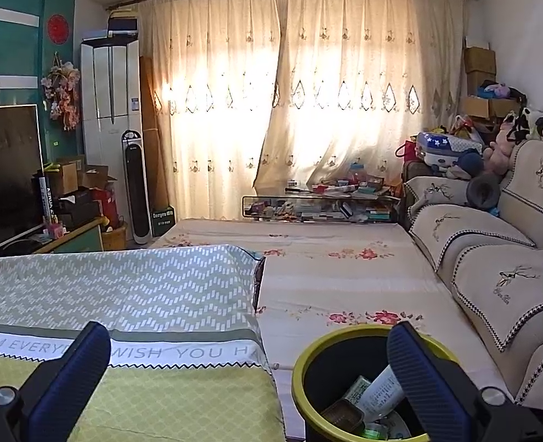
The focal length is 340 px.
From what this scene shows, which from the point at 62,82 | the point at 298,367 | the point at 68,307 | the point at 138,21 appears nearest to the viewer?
the point at 298,367

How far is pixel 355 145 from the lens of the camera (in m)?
2.87

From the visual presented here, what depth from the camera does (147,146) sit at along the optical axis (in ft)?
9.26

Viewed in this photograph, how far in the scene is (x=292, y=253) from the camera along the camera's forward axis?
205.2 centimetres

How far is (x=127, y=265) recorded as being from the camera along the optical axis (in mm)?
583

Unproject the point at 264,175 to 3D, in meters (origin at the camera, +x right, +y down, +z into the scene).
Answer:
(-0.065, -0.404, 3.022)

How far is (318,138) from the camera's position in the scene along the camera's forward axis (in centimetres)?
289.3

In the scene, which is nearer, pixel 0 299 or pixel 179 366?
pixel 179 366

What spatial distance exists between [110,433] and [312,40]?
9.835 ft

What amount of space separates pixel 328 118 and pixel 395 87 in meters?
0.68

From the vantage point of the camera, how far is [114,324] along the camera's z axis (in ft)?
1.37

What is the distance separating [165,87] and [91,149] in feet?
2.97

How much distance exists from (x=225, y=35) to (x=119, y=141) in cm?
131.0

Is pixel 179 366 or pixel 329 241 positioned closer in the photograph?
pixel 179 366

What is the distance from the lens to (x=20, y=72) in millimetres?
1782

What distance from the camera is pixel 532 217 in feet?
4.81

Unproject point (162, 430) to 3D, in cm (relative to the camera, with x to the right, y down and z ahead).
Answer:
(-9.8, 19.3, 25.6)

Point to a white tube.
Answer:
(384,391)
